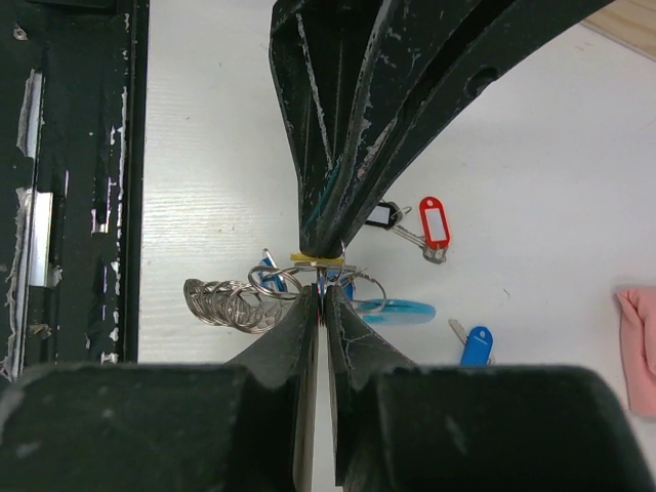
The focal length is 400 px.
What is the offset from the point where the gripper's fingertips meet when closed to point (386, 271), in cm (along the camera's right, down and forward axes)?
(5.1, 0.3, 18.6)

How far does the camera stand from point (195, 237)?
0.310 meters

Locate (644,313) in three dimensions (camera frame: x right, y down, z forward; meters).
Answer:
(0.280, 0.058, 0.350)

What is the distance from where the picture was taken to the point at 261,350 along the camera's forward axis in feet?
0.286

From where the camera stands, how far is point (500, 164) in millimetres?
381

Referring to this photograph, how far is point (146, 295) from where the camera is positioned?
0.294 metres

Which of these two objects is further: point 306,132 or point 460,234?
point 460,234

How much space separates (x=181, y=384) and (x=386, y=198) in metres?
0.327

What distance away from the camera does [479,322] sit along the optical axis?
1.127 ft

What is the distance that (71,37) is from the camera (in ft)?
1.045

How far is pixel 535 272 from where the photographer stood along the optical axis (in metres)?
0.365

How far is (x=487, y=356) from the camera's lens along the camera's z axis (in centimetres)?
33.1

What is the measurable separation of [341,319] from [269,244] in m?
0.220

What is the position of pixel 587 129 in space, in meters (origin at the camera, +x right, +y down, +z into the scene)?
(0.271, -0.123, 0.413)

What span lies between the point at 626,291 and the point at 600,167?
12.9 cm

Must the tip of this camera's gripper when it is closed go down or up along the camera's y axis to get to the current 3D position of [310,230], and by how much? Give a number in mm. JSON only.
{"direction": "up", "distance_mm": 23}

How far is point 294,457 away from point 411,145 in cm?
8.8

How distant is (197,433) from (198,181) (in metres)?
0.311

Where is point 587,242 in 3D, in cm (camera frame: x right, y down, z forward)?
(25.2, -0.5, 38.4)

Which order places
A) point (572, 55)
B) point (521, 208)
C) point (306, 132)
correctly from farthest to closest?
point (572, 55), point (521, 208), point (306, 132)

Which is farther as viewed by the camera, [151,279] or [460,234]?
[460,234]

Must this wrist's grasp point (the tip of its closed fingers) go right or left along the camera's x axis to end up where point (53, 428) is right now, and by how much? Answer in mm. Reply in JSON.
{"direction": "left", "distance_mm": 20}

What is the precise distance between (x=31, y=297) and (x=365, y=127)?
28.3 cm

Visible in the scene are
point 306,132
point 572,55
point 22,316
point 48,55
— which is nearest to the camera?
point 306,132

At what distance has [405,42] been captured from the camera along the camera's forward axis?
0.088 meters

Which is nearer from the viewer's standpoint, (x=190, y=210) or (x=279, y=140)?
(x=190, y=210)

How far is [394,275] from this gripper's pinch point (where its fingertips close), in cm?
19.5
